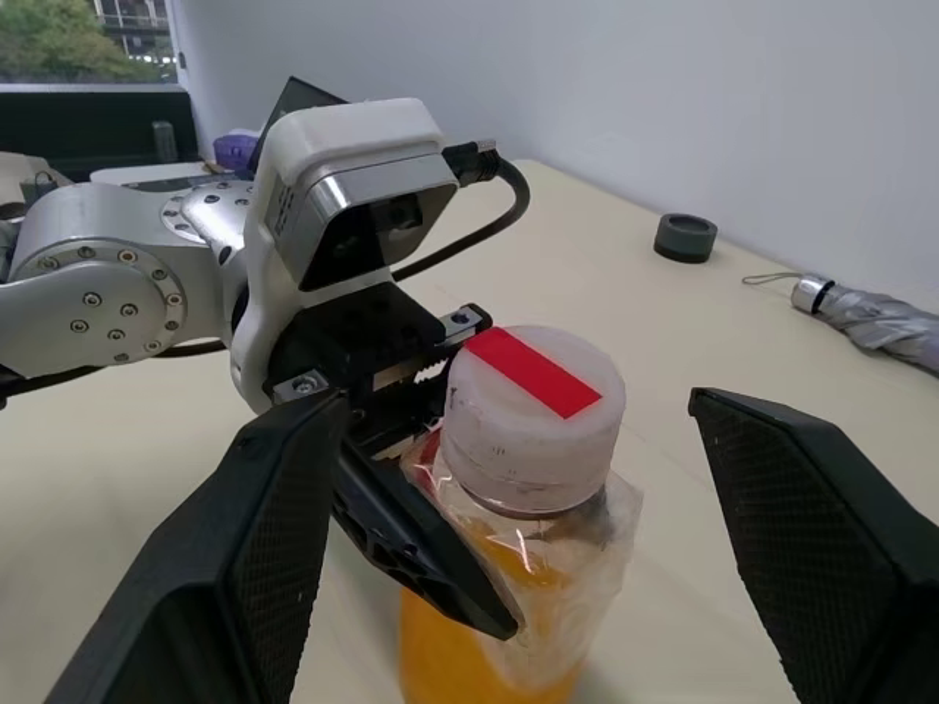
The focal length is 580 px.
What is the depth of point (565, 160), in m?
0.90
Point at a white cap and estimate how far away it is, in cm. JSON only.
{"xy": [530, 461], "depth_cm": 12.2}
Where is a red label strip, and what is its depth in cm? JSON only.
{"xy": [523, 365], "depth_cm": 13.3}
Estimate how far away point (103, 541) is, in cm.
28.9
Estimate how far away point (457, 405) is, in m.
0.13
